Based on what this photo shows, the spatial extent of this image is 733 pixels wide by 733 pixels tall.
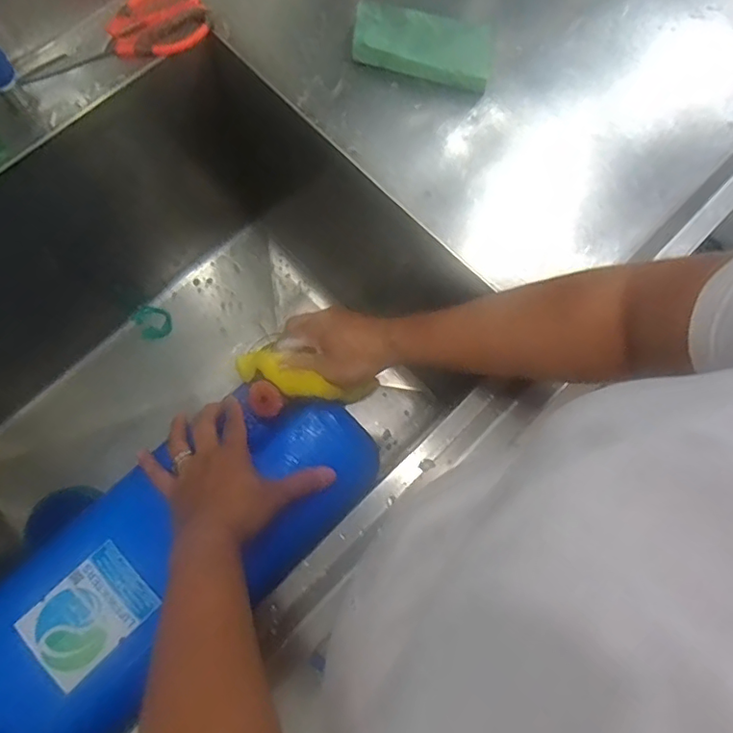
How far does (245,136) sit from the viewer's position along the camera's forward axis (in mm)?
716

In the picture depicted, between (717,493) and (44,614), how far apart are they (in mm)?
499

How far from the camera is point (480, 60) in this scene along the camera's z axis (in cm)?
54.9

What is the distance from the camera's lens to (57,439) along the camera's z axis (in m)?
0.816

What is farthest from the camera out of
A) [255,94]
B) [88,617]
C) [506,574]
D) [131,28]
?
[255,94]

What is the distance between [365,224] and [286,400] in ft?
1.081

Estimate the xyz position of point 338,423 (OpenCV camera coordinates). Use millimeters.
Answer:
(-29, 56, 532)

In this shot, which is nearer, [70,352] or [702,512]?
[702,512]

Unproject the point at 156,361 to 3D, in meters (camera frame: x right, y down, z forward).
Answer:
(-0.336, -0.009, 0.858)

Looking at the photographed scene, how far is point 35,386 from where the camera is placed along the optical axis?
31.01 inches

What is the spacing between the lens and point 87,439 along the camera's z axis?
2.726 feet

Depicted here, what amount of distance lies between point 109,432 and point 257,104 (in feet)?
1.745

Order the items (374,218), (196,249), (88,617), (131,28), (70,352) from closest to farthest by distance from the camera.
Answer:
(88,617)
(131,28)
(374,218)
(70,352)
(196,249)

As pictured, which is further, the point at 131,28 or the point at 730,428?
the point at 131,28

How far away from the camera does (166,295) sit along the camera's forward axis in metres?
0.885

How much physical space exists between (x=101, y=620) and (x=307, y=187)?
1.860 ft

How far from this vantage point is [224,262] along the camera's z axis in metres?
0.911

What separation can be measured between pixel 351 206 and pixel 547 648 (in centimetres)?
64.5

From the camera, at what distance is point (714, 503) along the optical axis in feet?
0.562

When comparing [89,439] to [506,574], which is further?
[89,439]

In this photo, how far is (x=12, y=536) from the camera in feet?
2.410

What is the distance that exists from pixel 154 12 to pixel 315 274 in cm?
42.9

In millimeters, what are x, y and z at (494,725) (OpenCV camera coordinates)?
(39, 109, 168)
